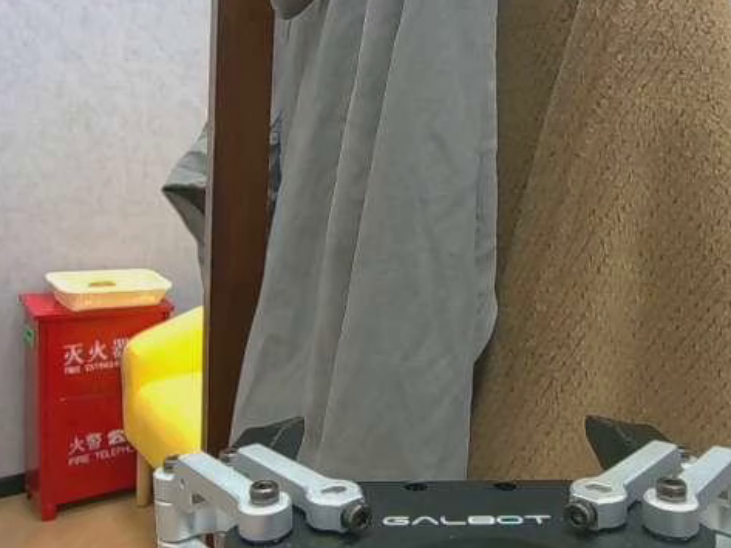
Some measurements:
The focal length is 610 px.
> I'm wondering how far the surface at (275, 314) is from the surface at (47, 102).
approximately 135.1 centimetres
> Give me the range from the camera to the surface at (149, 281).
approximately 151.3 centimetres
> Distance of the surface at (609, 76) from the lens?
approximately 22.2 centimetres
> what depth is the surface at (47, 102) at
approximately 141.6 centimetres
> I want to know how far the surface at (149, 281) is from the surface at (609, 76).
approximately 143.1 centimetres
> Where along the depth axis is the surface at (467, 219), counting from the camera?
approximately 20.0 centimetres
